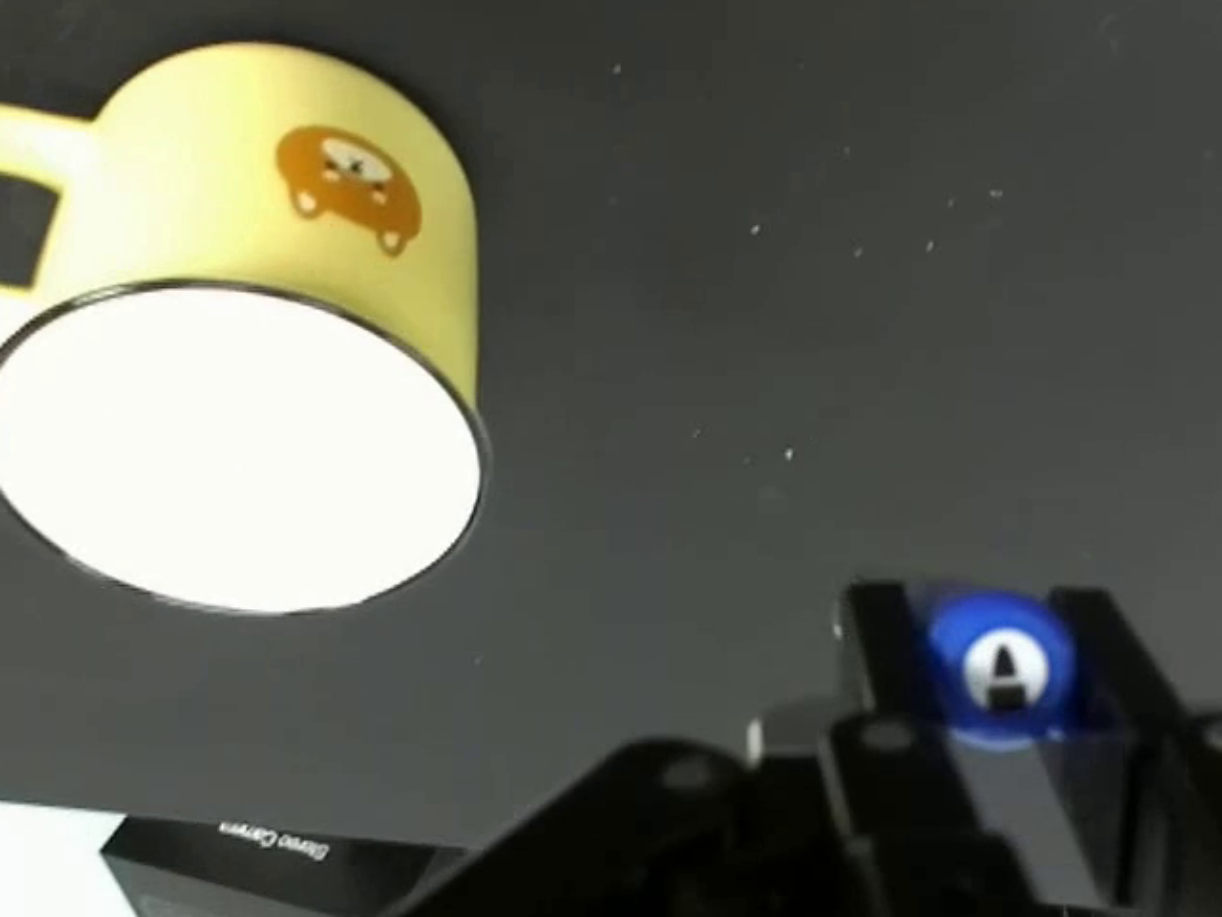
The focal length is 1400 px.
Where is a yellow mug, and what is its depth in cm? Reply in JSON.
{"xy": [222, 415], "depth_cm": 26.5}
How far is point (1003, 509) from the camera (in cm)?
45.5
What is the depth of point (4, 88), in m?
0.31
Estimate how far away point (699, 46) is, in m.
0.32
